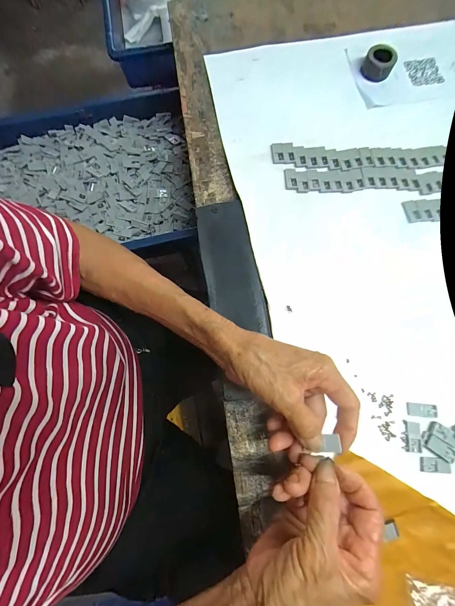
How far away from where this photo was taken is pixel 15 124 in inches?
20.00

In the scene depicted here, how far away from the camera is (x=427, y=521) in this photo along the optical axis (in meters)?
0.251

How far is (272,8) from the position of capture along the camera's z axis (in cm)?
39.7

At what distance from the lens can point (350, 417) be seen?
20.5 cm

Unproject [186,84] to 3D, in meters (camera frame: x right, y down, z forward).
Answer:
(-0.055, -0.298, 0.366)

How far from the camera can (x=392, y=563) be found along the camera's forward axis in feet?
0.799

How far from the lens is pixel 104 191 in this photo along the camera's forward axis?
0.452 m

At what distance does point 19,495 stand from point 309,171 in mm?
400

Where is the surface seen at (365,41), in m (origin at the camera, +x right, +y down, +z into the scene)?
(0.193, -0.366, 0.374)

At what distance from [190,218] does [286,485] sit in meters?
0.395

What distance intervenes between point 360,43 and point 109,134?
426 mm

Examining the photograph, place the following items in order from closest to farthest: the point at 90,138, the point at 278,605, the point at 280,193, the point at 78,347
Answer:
1. the point at 278,605
2. the point at 78,347
3. the point at 280,193
4. the point at 90,138

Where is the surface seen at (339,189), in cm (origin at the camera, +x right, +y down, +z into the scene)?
(13.5, -13.8, 32.3)

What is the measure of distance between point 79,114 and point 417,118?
569mm

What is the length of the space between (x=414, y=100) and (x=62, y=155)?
0.568 meters

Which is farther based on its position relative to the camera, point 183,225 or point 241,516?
point 183,225

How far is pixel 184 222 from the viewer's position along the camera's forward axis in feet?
1.497

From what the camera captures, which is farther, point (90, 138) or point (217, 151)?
point (90, 138)

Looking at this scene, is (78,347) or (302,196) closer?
(78,347)

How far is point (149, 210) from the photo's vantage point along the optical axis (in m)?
0.446

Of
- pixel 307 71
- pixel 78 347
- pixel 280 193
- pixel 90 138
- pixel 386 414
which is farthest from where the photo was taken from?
pixel 90 138

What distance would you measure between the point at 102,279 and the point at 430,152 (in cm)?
41.5

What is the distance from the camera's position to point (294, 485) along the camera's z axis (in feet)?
0.613
